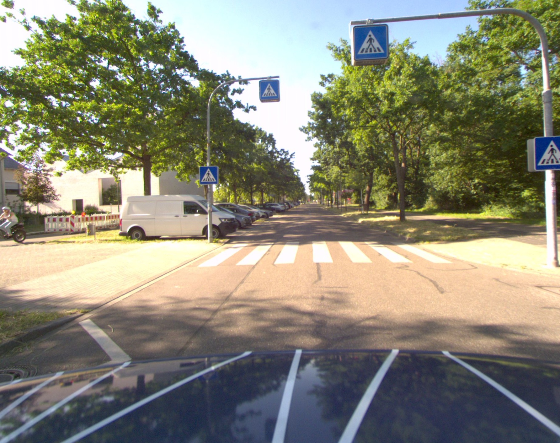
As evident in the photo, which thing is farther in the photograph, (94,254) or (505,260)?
(94,254)

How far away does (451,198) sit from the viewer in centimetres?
2495

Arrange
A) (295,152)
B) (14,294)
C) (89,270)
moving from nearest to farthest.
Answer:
1. (14,294)
2. (89,270)
3. (295,152)

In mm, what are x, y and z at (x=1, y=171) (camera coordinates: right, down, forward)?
(-24865, -4523, 27346)

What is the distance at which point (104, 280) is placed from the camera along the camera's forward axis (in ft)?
23.6

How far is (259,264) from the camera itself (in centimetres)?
816

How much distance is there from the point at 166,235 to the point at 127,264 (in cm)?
413

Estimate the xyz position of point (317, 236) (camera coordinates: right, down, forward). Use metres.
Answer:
(1.83, 0.71, 13.58)

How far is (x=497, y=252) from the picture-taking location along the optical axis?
8413 millimetres

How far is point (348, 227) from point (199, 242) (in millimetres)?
9872

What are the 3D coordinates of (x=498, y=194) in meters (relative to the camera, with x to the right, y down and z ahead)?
(24.42, -3.00, 29.97)

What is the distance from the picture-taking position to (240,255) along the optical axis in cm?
962

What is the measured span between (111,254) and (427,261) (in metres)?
10.5

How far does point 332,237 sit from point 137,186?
40.0 metres

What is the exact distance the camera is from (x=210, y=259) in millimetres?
9318

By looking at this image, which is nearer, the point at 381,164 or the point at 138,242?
the point at 138,242

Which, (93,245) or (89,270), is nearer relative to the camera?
(89,270)

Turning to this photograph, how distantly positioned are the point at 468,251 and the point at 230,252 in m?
7.97

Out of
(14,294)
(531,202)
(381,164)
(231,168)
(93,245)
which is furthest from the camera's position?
(381,164)

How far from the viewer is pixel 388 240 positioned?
12.4 m

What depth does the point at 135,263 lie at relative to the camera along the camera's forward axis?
30.0ft

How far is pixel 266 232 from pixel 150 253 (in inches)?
279

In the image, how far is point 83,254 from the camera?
10837 millimetres
